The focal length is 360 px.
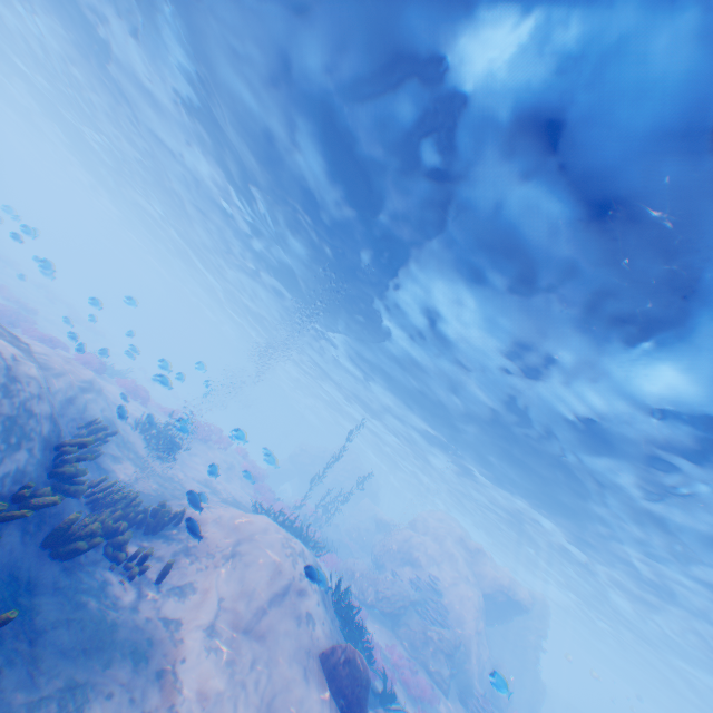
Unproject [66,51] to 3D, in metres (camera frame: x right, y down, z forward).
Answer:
(-16.23, -17.04, 19.94)

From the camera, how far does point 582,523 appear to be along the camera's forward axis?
20.1m

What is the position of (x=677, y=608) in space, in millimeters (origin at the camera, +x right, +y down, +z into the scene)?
(17989, 14123, 19953)

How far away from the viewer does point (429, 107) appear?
27.0 feet

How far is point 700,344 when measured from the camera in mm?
8070

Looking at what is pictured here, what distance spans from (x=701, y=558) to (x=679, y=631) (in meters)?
13.5

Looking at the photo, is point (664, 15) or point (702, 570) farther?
point (702, 570)

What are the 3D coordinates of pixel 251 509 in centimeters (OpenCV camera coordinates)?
(-531, 773, 1798)

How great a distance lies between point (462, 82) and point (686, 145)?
4.18 meters

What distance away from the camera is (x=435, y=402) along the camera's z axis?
21.6m

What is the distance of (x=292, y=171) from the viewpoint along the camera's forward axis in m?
13.8

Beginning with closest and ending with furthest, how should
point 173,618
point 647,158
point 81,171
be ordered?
1. point 647,158
2. point 173,618
3. point 81,171

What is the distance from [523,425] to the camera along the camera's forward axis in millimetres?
16328

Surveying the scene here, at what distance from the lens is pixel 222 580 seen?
844 cm

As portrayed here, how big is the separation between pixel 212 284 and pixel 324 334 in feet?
71.3

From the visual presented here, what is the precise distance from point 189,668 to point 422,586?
18.1m

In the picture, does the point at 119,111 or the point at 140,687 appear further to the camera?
the point at 119,111

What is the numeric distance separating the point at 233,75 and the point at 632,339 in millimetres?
14649

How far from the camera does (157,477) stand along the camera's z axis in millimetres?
12516

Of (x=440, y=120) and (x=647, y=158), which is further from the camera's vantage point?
(x=440, y=120)

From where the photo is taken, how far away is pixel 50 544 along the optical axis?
19.9ft

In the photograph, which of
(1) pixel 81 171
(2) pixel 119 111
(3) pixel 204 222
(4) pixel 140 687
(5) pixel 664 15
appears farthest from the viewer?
(1) pixel 81 171

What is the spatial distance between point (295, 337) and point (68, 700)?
28990 mm
